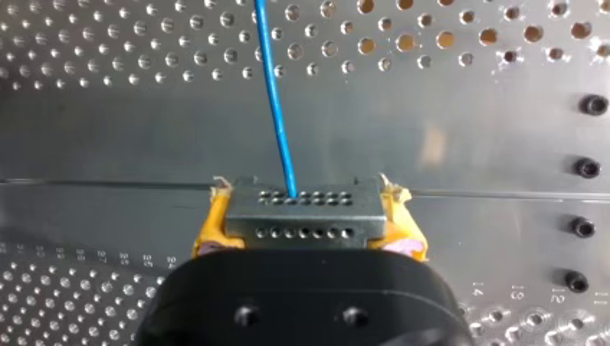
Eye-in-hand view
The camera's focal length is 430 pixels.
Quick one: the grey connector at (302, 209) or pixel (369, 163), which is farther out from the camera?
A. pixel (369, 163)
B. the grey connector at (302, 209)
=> A
